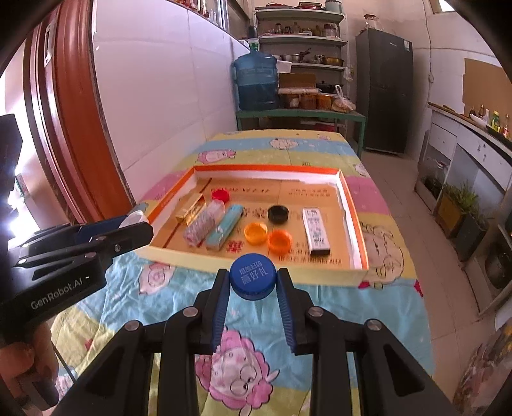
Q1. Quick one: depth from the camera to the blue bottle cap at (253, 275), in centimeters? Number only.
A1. 11.8

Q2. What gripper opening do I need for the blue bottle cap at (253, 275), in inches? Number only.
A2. 1.1

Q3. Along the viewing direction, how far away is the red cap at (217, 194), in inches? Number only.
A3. 13.2

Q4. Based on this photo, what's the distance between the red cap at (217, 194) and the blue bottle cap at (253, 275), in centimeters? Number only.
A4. 24.2

